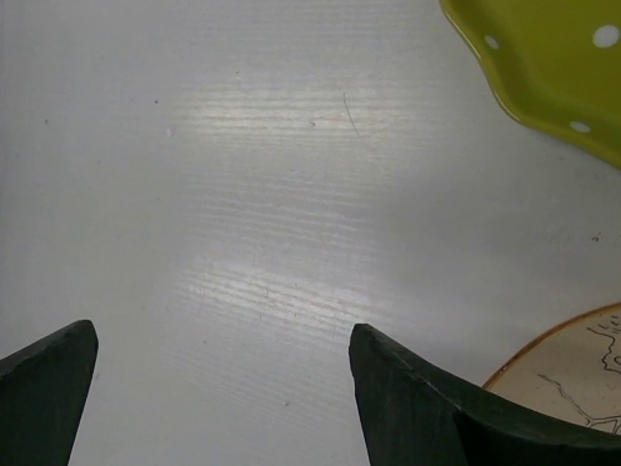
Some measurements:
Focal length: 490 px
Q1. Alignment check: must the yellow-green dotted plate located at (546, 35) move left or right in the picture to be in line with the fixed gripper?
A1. left

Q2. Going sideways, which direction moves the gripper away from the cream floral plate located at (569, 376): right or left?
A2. left

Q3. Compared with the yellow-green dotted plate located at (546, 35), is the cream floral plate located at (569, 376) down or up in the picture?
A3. down

